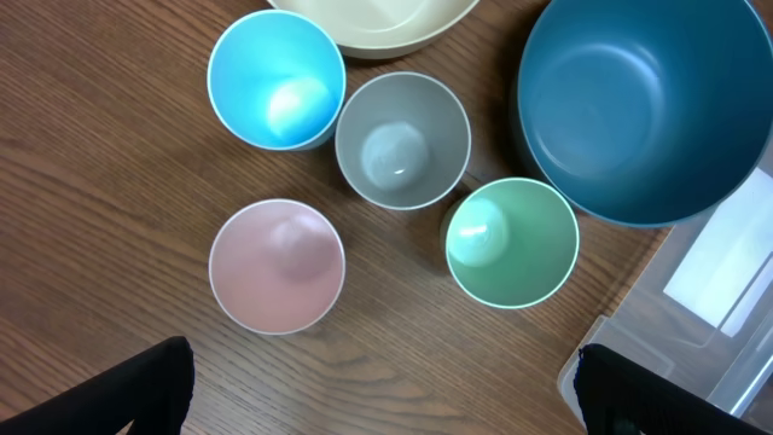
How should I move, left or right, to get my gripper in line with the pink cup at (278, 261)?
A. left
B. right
A
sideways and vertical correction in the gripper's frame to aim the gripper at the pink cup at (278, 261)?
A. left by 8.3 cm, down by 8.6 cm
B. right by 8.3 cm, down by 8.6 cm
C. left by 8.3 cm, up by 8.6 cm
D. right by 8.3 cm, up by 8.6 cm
A
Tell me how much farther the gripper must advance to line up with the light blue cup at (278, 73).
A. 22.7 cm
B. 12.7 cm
A
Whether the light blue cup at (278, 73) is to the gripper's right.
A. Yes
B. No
B
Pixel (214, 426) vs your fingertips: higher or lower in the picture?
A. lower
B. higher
A
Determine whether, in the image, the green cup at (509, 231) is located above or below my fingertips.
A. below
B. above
B
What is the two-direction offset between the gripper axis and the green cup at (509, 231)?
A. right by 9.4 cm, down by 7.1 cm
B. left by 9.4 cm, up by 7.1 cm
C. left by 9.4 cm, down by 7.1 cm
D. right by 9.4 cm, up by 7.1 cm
A
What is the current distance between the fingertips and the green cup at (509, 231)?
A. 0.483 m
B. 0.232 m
B
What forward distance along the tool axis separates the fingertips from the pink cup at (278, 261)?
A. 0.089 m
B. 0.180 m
B
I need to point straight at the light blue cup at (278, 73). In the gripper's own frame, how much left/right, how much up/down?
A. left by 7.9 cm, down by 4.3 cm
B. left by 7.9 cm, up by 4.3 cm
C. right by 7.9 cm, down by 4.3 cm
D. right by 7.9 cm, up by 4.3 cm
B
